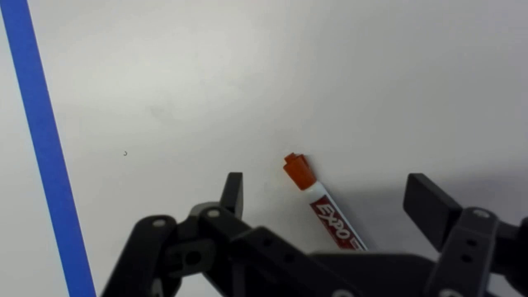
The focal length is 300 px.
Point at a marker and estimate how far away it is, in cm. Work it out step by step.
Location: (345, 236)
Opposite edges: (314, 211), (332, 199)
Span in pixels = √((332 - 314)² + (211 - 199)²) = 22 px
True span ≈ 1.7 cm
Distance = focal length × true span / span in pixels = 300 × 1.7 / 22 = 23.2 cm
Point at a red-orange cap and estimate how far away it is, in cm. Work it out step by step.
Location: (298, 169)
Opposite edges: (289, 154), (307, 187)
Span in pixels = √((307 - 289)² + (187 - 154)²) = 38 px
True span ≈ 2.9 cm
Distance = focal length × true span / span in pixels = 300 × 2.9 / 38 = 22.9 cm
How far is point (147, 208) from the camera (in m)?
0.25
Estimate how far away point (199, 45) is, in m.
0.23
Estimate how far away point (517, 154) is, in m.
0.23
